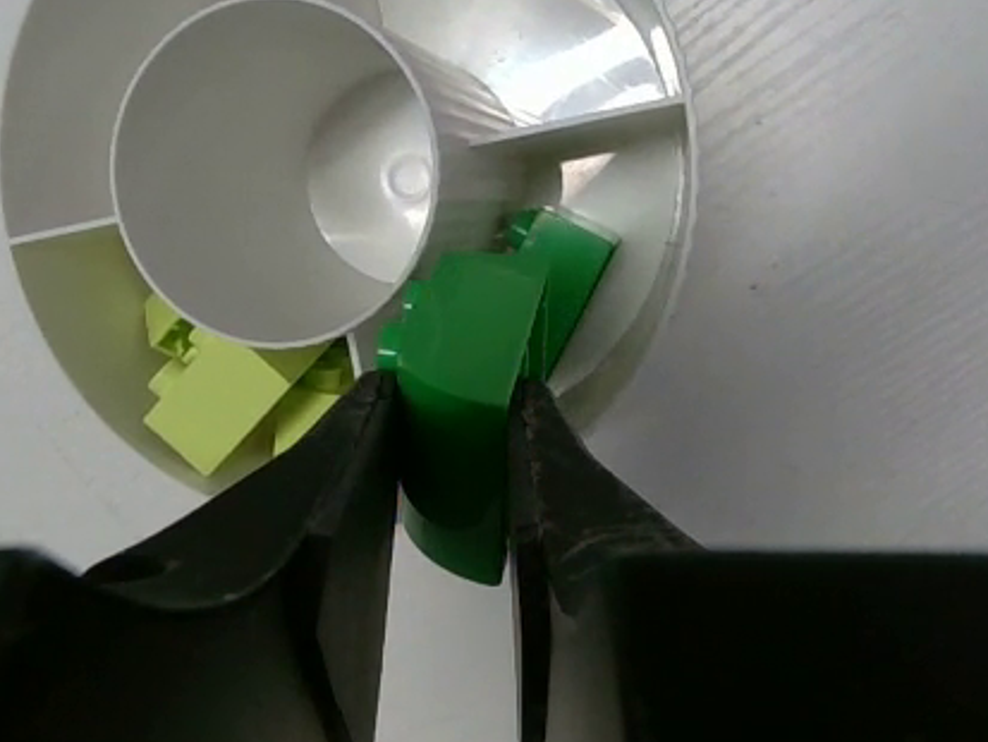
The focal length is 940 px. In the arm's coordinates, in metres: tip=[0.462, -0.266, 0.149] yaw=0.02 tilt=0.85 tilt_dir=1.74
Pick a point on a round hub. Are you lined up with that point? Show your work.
Round hub: pixel (257, 161)
Going straight down, the gripper lands at: (455, 394)
Offset right in the image: about -0.060 m
Offset up in the image: about 0.043 m
Image right, in the arm's axes = (cos(yaw), sin(yaw)) = (cos(0.02), sin(0.02)) = (1.000, 0.020)
Image up, in the arm's axes = (-sin(yaw), cos(yaw)) = (-0.020, 1.000)
Move = offset right * image right + offset up * image up = -0.060 * (1.000, 0.020) + 0.043 * (-0.020, 1.000) = (-0.061, 0.042) m
Target = tip + move = (0.462, -0.266) + (-0.061, 0.042) = (0.401, -0.224) m
Length of the move = sqrt((-0.061)^2 + 0.042^2) = 0.074 m
Lined up (within 0.02 m)? 0.074 >= 0.02, so no
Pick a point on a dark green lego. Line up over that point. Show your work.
Dark green lego: pixel (458, 333)
Going straight down, the gripper lands at: (455, 394)
Offset right in the image: about 0.002 m
Offset up in the image: about 0.011 m
Image right, in the arm's axes = (cos(yaw), sin(yaw)) = (cos(0.02), sin(0.02)) = (1.000, 0.020)
Image up, in the arm's axes = (-sin(yaw), cos(yaw)) = (-0.020, 1.000)
Move = offset right * image right + offset up * image up = 0.002 * (1.000, 0.020) + 0.011 * (-0.020, 1.000) = (0.002, 0.011) m
Target = tip + move = (0.462, -0.266) + (0.002, 0.011) = (0.464, -0.255) m
Length of the move = sqrt(0.002^2 + 0.011^2) = 0.011 m
Lined up before the move (within 0.02 m)? 0.011 < 0.02, so yes
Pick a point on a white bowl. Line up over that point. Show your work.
White bowl: pixel (101, 15)
Going straight down, the gripper lands at: (455, 394)
Offset right in the image: about -0.093 m
Offset up in the image: about 0.076 m
Image right, in the arm's axes = (cos(yaw), sin(yaw)) = (cos(0.02), sin(0.02)) = (1.000, 0.020)
Image up, in the arm's axes = (-sin(yaw), cos(yaw)) = (-0.020, 1.000)
Move = offset right * image right + offset up * image up = -0.093 * (1.000, 0.020) + 0.076 * (-0.020, 1.000) = (-0.095, 0.074) m
Target = tip + move = (0.462, -0.266) + (-0.095, 0.074) = (0.367, -0.192) m
Length of the move = sqrt((-0.095)^2 + 0.074^2) = 0.120 m
Lined up before the move (within 0.02 m)? 0.120 >= 0.02, so no
